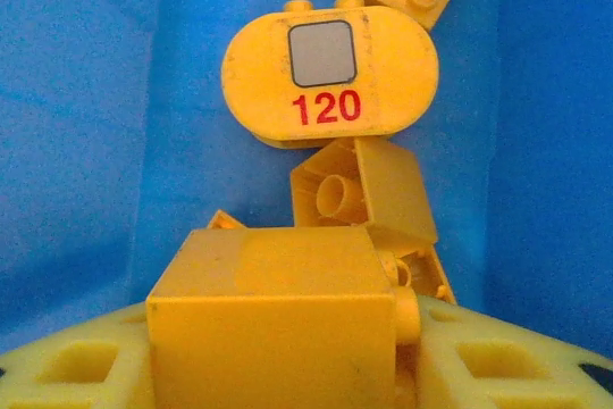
Question: If a scanner read the photo column by column starting from the right, which would it reach first: the yellow brick seen at (268, 315) or the hollow brick seen at (364, 190)?
Answer: the hollow brick

Question: Discarding the one that sits lower in the picture, which of the yellow brick seen at (268, 315) or the hollow brick seen at (364, 190) is kept?
Answer: the hollow brick

Question: Would the hollow brick seen at (364, 190) lead if the yellow brick seen at (268, 315) and the hollow brick seen at (364, 190) got reeled in toward the camera together?
Answer: no

Question: Would it be incorrect to say the yellow brick seen at (268, 315) sits farther from the lens than the hollow brick seen at (364, 190)?
Answer: yes

Question: Suppose the hollow brick seen at (364, 190) stays put and the yellow brick seen at (268, 315) is blown away from it. Would the yellow brick seen at (268, 315) drift to the right in the photo?
Answer: no

